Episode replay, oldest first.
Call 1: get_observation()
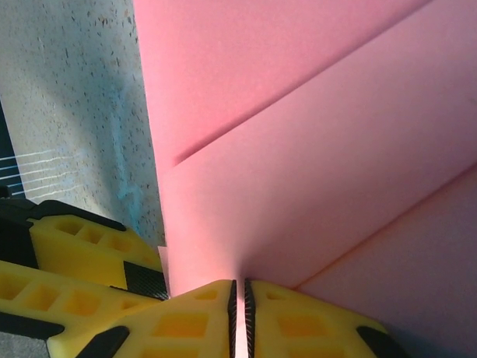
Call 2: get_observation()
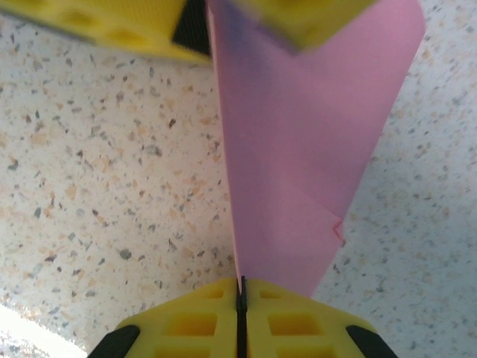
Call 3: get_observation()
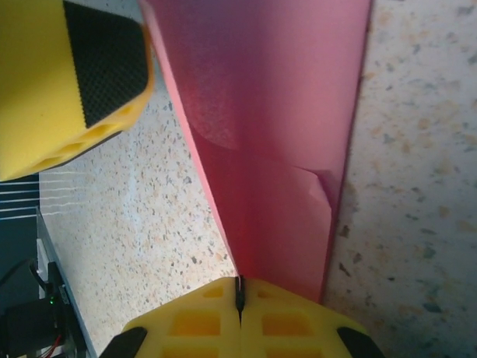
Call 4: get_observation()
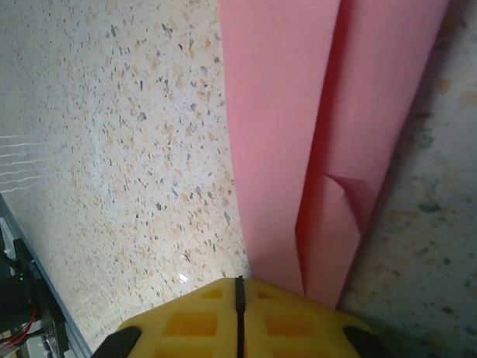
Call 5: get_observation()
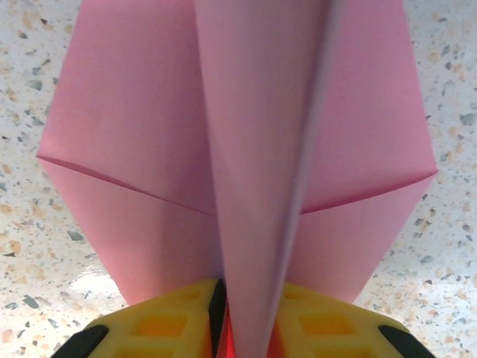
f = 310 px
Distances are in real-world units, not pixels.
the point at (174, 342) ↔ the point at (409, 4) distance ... 9 centimeters
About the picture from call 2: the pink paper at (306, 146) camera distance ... 12 centimeters
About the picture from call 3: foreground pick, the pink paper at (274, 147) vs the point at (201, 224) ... the pink paper at (274, 147)
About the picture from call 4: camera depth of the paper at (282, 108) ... 7 centimeters
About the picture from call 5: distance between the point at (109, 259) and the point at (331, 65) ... 8 centimeters
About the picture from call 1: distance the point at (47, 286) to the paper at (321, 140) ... 10 centimeters
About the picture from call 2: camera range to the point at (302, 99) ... 12 centimeters
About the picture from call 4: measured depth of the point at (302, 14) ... 6 centimeters
